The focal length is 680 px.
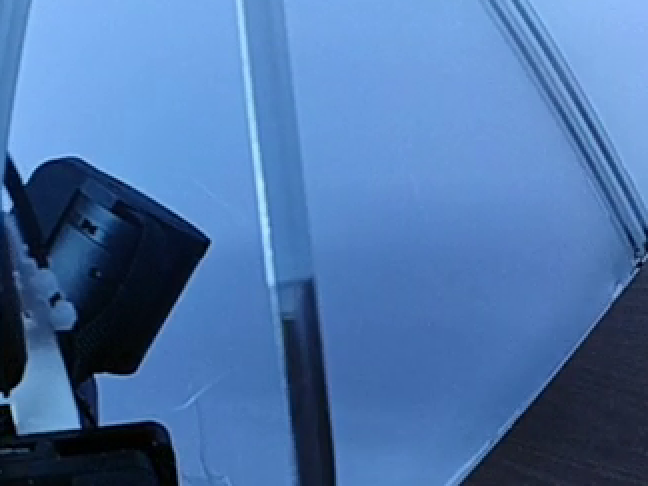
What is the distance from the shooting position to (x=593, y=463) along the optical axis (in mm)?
490

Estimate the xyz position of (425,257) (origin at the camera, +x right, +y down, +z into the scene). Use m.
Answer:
(0.093, 0.013, 0.620)

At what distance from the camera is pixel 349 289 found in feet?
1.937

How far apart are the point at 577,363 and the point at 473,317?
4.36 inches

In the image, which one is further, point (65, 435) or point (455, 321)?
point (455, 321)

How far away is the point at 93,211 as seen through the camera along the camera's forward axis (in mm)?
215

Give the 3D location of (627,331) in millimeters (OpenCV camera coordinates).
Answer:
(287, 80, 596)

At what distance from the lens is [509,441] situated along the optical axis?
0.580 m

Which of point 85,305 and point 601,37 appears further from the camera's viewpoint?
point 601,37

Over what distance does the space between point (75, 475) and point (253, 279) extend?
41.0 centimetres

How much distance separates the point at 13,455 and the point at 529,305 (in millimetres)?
591

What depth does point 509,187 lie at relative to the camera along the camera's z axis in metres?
0.659

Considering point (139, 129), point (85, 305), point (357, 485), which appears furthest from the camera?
point (357, 485)

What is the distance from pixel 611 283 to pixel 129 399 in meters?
0.525

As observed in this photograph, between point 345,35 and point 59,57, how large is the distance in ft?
0.815

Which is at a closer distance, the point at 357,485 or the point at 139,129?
the point at 139,129

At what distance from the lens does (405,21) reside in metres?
0.615

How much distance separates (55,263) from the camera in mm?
216

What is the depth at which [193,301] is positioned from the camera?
21.04 inches

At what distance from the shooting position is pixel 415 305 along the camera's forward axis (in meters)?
0.616

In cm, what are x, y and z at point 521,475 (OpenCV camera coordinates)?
(16.6, 19.3, 53.1)

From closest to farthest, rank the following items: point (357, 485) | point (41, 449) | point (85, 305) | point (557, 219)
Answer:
point (41, 449) → point (85, 305) → point (357, 485) → point (557, 219)
